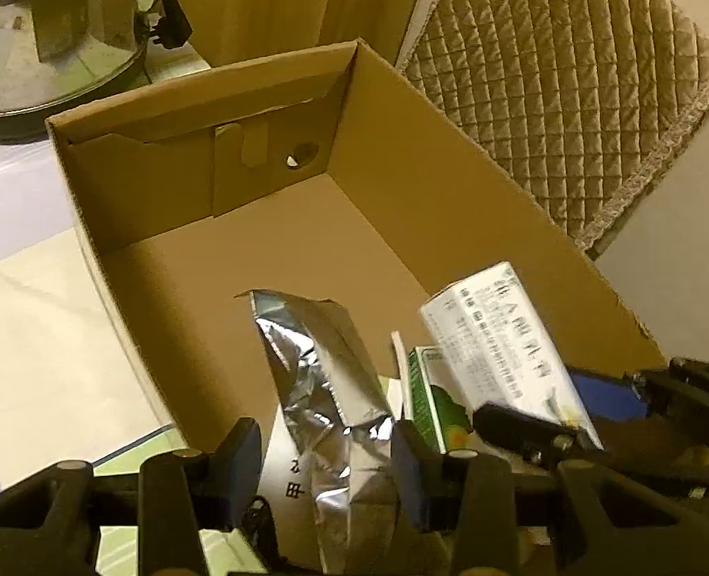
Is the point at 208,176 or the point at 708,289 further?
the point at 708,289

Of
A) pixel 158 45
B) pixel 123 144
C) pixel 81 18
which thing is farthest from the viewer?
pixel 158 45

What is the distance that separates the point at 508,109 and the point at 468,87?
74mm

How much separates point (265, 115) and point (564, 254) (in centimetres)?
20.6

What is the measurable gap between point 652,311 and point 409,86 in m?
0.618

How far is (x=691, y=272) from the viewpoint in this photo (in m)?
0.652

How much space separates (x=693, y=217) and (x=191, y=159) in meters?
0.644

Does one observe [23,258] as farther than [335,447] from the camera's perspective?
Yes

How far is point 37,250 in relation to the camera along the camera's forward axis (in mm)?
336

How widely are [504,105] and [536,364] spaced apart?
23.05 inches

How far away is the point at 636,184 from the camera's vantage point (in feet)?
1.929

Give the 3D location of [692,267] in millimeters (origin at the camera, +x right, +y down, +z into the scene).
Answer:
(484, -33, 648)

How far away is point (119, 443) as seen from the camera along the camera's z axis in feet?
0.919

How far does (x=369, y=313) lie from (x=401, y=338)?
0.093ft

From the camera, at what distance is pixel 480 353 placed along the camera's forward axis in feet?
0.709

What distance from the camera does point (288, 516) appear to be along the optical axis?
256 mm

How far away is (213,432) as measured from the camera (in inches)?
11.68

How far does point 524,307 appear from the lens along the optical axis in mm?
225

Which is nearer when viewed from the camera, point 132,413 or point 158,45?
point 132,413

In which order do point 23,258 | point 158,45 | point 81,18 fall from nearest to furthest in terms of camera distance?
point 23,258
point 81,18
point 158,45

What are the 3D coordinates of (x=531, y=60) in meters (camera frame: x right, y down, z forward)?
(0.242, -0.309, 0.646)

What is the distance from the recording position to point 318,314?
27.0 centimetres

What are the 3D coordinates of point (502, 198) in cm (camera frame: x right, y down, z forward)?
(8.4, -5.1, 29.2)
